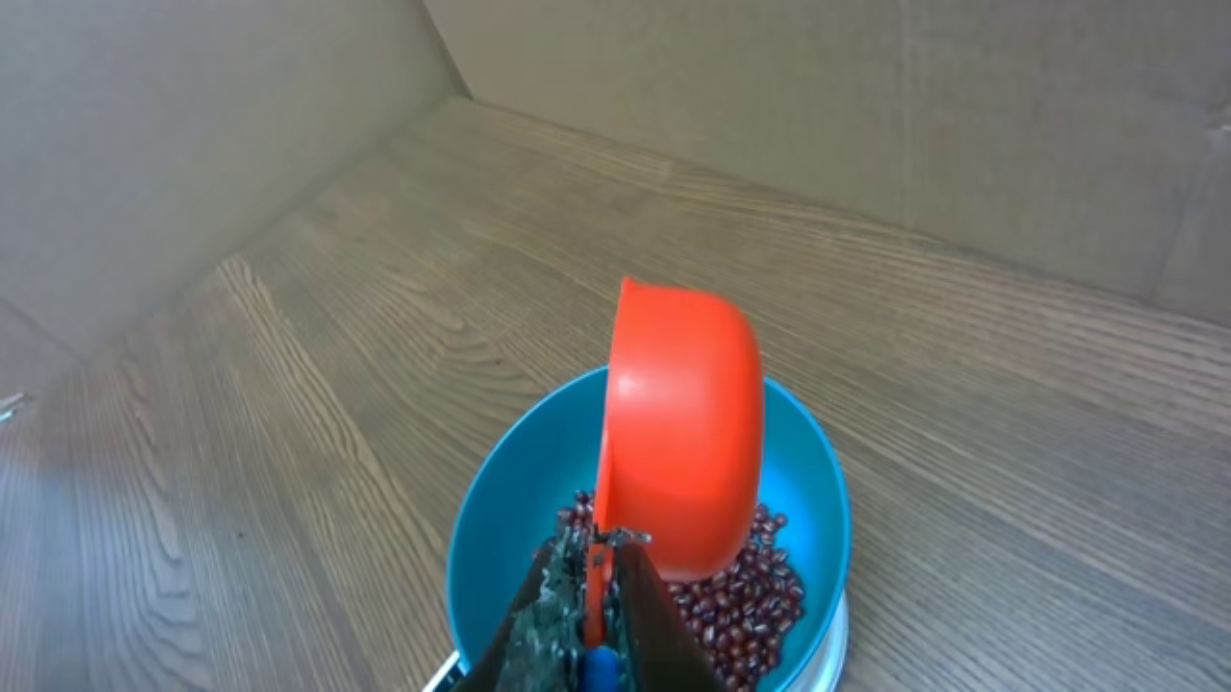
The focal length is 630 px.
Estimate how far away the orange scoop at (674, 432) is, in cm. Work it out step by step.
True size: about 2.8 cm
Opposite edges: (604, 425), (759, 441)
Size in the image = sqrt((759 - 604)^2 + (441 - 425)^2) = 156 px
Distance from the camera = focal length * true size / size in the image = 630 * 2.8 / 156 = 11.3 cm
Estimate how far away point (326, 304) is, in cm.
65.6
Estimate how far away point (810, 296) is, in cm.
43.4
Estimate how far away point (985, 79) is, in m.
0.325
